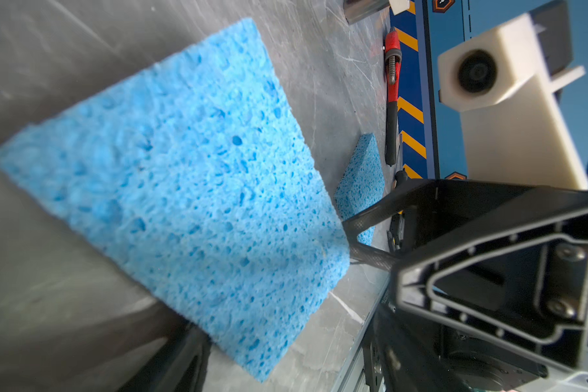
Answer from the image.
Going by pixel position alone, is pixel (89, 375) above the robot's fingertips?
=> no
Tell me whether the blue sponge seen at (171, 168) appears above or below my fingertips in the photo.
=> above
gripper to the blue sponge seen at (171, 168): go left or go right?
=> left
